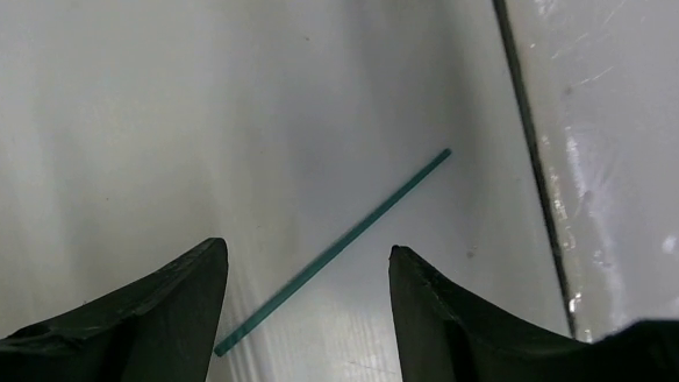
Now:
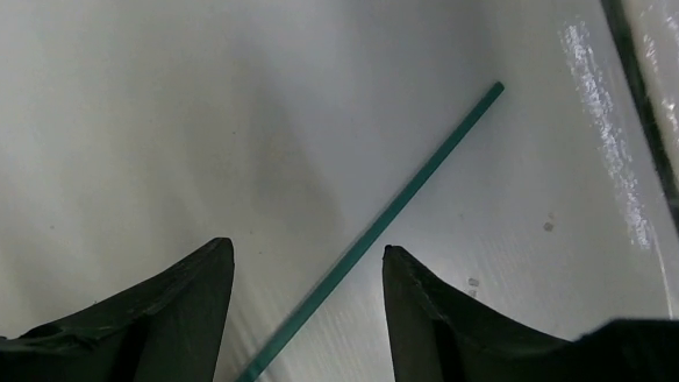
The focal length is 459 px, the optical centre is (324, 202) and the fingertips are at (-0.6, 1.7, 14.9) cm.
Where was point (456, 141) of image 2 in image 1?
[414, 183]
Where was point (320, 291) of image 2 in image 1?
[301, 278]
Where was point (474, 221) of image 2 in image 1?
[419, 243]
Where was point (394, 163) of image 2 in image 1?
[368, 192]
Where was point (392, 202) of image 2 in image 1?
[363, 219]
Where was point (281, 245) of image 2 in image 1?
[278, 239]
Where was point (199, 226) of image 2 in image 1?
[221, 216]
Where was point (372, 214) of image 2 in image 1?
[348, 226]
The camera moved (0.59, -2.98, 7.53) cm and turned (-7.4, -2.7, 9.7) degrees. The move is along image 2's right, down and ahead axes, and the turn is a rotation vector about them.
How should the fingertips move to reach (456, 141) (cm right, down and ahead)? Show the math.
In image 1: (414, 183)
Lens distortion: small
With the camera's turn undone = (414, 183) rotated by (7.4, 2.7, -9.7) degrees = (429, 105)
Shift in y = 105 - 141 = -36 px
Pixels from centre = 105 - 202 = -97 px
Depth = (focal length * move down - pixels from centre * move ahead) / shift = (459 * (-2.98) - (-97) * 7.53) / (-36) = (-1367.82 - (-730.41)) / (-36) = -637.41 / (-36) = 17.7 cm
Right of the camera = (x - centre x) * depth / focal length = (456 - 324) * 17.7 / 459 = 5.1 cm
Down from the camera = (y - centre y) * depth / focal length = (141 - 202) * 17.7 / 459 = -2.4 cm
Offset = (right, down, depth) - fingertips = (5.1, -2.4, 17.7) - (-0.6, 1.7, 14.9) = (5.7, -4.1, 2.8) cm
Between the fingers? no
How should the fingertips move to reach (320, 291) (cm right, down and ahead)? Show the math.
In image 1: (301, 278)
Lens distortion: small
With the camera's turn undone = (301, 278) rotated by (7.4, 2.7, -9.7) degrees = (331, 219)
Shift in y = 219 - 291 = -72 px
Pixels from centre = 219 - 202 = 17 px
Depth = (focal length * move down - pixels from centre * move ahead) / shift = (459 * (-2.98) - 17 * 7.53) / (-72) = (-1367.82 - 128.01) / (-72) = -1495.83 / (-72) = 20.8 cm
Right of the camera = (x - centre x) * depth / focal length = (320 - 324) * 20.8 / 459 = -0.2 cm
Down from the camera = (y - centre y) * depth / focal length = (291 - 202) * 20.8 / 459 = 4.0 cm
Offset = (right, down, depth) - fingertips = (-0.2, 4.0, 20.8) - (-0.6, 1.7, 14.9) = (0.4, 2.3, 5.9) cm
Between the fingers? no
